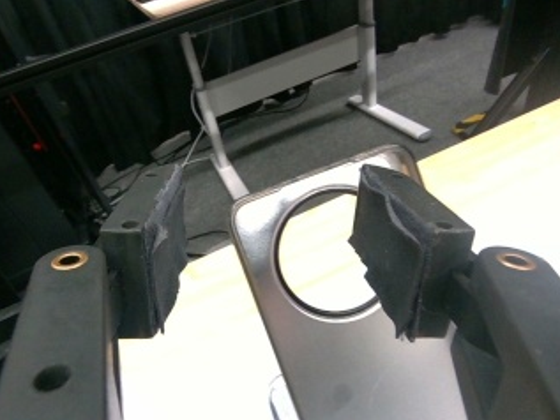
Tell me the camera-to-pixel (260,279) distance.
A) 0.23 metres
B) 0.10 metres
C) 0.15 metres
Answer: C)
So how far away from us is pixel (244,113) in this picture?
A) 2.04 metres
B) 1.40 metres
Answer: A)
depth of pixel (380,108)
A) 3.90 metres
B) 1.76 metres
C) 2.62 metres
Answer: B)
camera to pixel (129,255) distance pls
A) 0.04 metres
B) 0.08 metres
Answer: B)
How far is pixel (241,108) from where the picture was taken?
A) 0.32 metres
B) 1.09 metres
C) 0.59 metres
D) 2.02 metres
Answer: D)
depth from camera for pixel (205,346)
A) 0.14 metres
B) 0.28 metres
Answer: B)
